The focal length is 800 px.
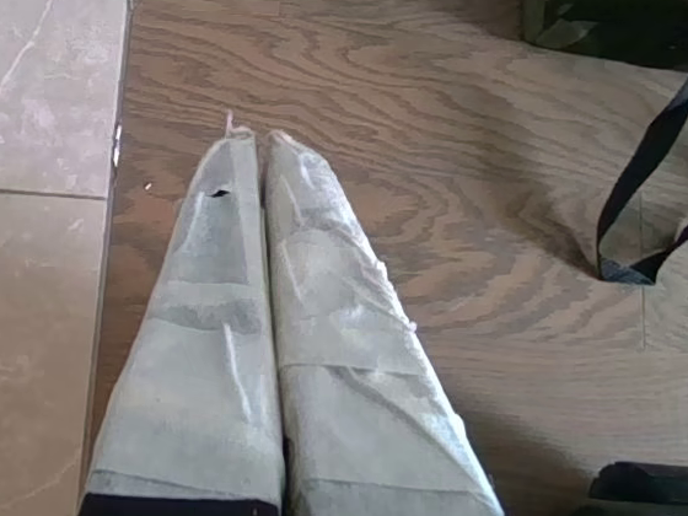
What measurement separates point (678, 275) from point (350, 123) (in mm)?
294

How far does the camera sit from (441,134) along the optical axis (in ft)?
2.252

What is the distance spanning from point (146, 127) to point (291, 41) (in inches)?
5.73

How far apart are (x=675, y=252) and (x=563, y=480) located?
20.9 cm

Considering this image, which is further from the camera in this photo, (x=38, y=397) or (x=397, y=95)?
(x=397, y=95)

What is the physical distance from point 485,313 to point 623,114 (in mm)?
210

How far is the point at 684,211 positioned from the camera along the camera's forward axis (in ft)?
2.358

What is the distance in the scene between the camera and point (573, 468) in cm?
67.8

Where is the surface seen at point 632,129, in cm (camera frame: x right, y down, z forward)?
(23.8, -11.1, 71.9)

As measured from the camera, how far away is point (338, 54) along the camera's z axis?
67.7cm

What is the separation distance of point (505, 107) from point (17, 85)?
41.4 centimetres

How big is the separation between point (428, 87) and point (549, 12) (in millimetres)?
110

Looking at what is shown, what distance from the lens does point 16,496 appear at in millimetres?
584

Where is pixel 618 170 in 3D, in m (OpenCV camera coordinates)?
(0.225, -0.076, 0.712)

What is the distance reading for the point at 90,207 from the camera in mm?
621

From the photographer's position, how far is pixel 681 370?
0.703 meters

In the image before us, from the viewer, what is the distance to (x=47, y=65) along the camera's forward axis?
2.054 feet

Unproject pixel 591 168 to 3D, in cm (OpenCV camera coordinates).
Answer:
(20.2, -7.7, 70.7)

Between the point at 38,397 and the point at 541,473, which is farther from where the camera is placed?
the point at 541,473

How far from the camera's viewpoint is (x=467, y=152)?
68.9 centimetres
